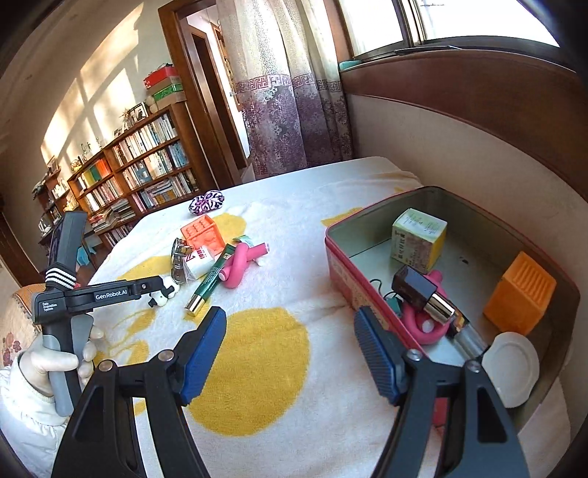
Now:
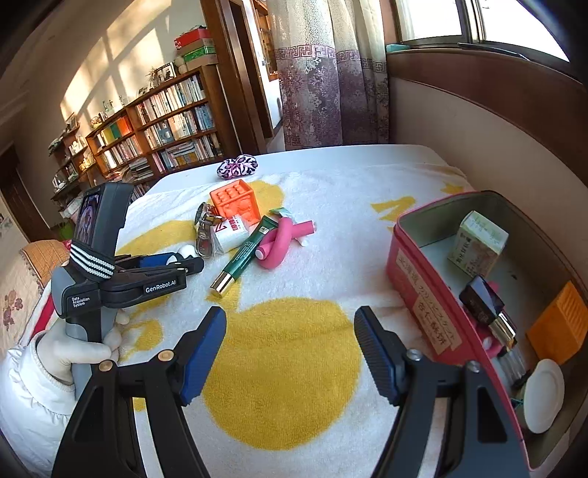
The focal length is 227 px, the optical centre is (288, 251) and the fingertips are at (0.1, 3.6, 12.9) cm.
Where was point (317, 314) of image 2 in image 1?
[269, 320]
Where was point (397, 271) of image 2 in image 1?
[335, 275]
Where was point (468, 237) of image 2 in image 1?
[401, 234]
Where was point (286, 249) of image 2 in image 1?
[244, 269]
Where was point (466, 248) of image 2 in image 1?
[403, 244]
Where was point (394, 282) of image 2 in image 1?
[336, 285]
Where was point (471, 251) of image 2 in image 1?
[408, 246]
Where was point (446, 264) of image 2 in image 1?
[390, 262]
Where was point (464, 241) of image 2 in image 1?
[399, 238]
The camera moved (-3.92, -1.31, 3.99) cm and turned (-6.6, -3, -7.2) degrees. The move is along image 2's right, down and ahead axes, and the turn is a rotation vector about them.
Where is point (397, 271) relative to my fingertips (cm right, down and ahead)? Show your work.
Match in image 1: (335, 275)
Lens distortion: too large to triangulate
Estimated depth: about 18.4 cm
Right of the camera: about 9.7 cm
Down from the camera: about 1.8 cm
Offset = (right, down, depth) - fingertips = (9.7, 1.8, 18.4) - (0.1, 3.6, 12.9) = (9.6, -1.8, 5.5) cm
Between the fingers? no
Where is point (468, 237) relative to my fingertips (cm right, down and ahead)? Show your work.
Match in image 1: (401, 234)
Lens distortion: too large to triangulate
Estimated depth: about 16.5 cm
Right of the camera: about 17.1 cm
Down from the camera: about -1.3 cm
Offset = (right, down, depth) - fingertips = (17.1, -1.3, 16.5) - (0.1, 3.6, 12.9) = (17.0, -4.9, 3.6) cm
Between the fingers? no
